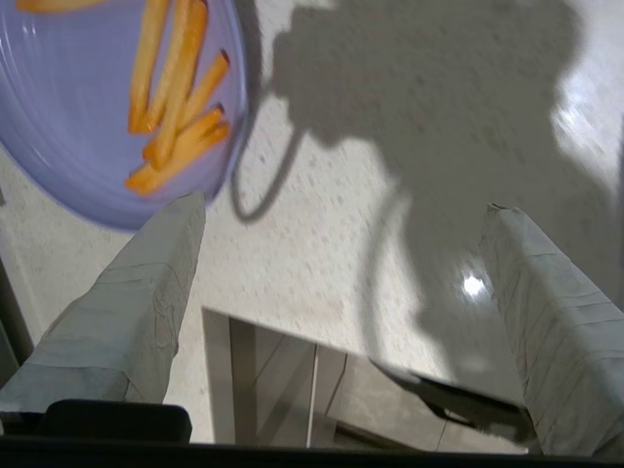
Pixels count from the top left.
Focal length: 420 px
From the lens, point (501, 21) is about 173mm away.
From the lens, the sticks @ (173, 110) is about 228mm away.
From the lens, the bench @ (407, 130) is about 206mm away.
